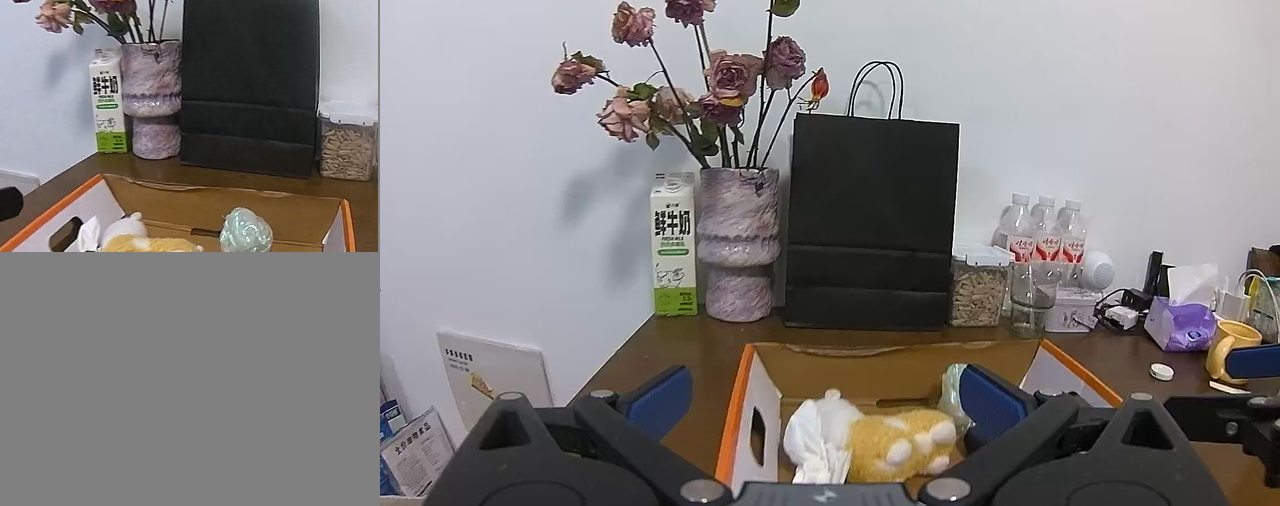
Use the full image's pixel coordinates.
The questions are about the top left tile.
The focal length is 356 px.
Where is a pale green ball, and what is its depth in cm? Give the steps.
Pixel: (246, 241)
Opposite edges: (218, 237), (272, 231)
Size in the image = sqrt((272 - 218)**2 + (237 - 231)**2) = 54 px
True size ~ 6.0 cm
Distance from the camera = focal length * true size / size in the image = 356 * 6.0 / 54 = 39.6 cm
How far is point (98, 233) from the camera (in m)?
0.374
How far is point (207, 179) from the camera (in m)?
0.644
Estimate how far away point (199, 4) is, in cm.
59.6
